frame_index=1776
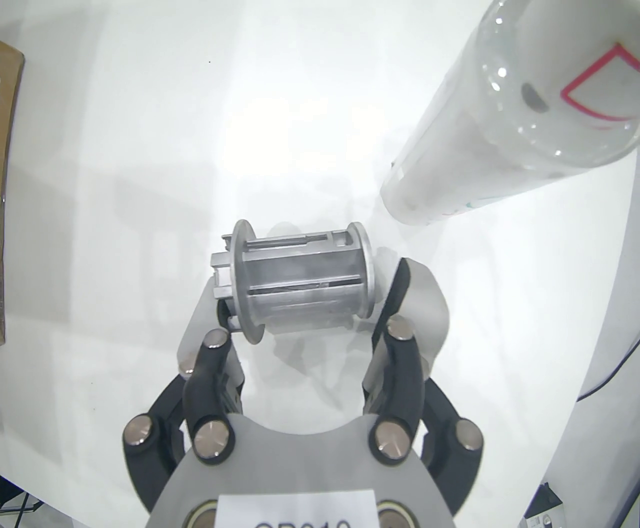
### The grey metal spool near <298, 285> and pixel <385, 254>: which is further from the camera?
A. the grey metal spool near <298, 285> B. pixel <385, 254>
B

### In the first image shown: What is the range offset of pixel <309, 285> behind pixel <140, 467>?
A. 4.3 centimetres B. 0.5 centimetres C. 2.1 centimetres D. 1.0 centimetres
A

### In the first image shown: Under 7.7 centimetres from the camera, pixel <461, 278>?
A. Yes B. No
B

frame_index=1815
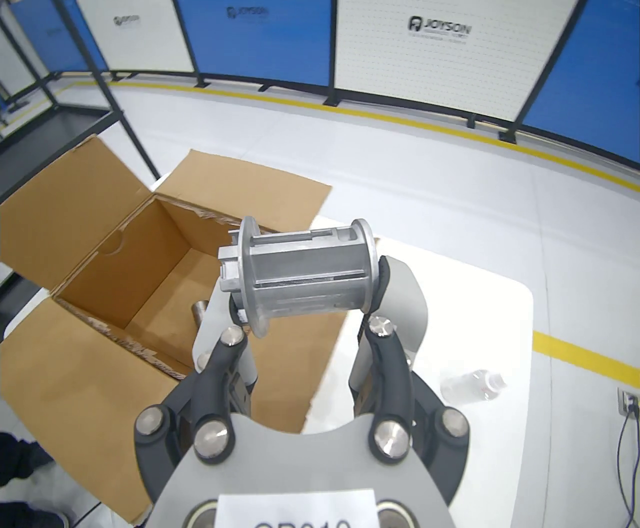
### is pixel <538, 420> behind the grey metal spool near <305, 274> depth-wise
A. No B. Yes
B

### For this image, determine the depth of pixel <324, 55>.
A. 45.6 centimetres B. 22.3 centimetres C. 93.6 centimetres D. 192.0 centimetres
D

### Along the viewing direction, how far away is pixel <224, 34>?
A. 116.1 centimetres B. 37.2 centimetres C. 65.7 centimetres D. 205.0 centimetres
D

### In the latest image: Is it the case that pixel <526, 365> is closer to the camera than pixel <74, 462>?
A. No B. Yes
A

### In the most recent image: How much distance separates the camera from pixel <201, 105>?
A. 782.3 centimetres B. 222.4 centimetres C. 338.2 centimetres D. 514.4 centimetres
B

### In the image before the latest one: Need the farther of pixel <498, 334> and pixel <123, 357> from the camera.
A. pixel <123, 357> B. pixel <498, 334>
A

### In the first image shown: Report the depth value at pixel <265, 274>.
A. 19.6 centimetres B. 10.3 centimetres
B

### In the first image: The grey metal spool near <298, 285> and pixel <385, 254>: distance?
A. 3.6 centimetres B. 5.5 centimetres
B

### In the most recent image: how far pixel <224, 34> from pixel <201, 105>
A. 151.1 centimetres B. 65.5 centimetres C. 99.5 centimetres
B

